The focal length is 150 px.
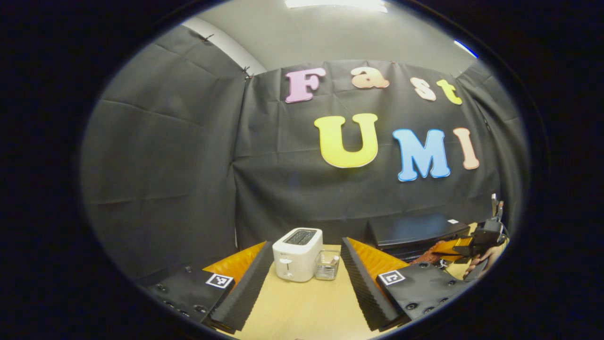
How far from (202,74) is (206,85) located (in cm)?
11.0

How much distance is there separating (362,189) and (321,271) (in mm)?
489

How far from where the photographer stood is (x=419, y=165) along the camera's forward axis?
2.120 ft

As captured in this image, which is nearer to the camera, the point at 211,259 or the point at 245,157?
the point at 211,259

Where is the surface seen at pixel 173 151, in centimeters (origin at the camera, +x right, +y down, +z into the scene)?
(-60.1, -11.4, 50.8)

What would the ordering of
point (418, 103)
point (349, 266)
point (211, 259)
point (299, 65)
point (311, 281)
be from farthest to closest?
point (299, 65) > point (418, 103) > point (211, 259) > point (311, 281) > point (349, 266)

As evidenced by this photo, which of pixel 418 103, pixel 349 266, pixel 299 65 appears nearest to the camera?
pixel 349 266

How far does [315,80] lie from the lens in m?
0.885

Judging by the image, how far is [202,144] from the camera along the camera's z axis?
0.665 metres

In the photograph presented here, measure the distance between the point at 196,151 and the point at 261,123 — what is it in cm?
46.3

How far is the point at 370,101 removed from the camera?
763 millimetres

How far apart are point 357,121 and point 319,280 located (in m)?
0.880

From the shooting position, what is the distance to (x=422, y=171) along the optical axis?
637 mm

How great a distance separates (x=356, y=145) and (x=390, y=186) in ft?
1.020

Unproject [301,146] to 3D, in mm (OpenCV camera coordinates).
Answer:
(-2, -171, 825)

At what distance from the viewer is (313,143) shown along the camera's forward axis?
813mm

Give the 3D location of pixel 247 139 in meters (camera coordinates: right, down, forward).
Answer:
(-0.350, -0.250, 0.909)

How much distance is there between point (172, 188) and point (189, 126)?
1.207ft

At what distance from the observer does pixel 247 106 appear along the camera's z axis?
0.940 metres

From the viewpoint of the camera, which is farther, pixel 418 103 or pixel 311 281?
pixel 418 103

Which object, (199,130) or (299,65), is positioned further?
(299,65)

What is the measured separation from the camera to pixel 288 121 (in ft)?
2.859

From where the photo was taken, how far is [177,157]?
53.0 centimetres
